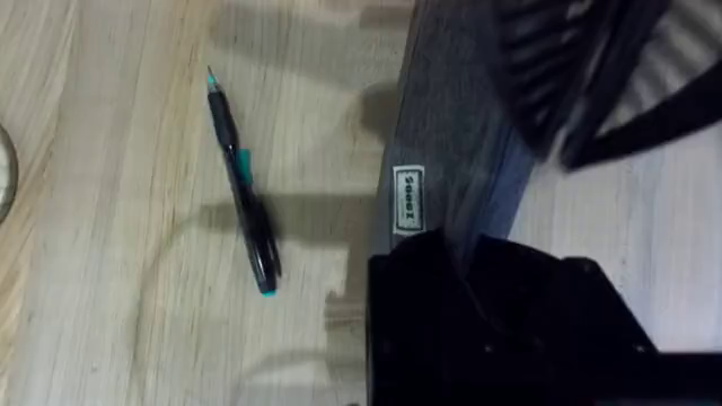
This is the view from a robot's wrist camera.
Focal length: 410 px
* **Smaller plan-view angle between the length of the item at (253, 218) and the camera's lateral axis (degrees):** 72
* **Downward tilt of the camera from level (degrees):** 84
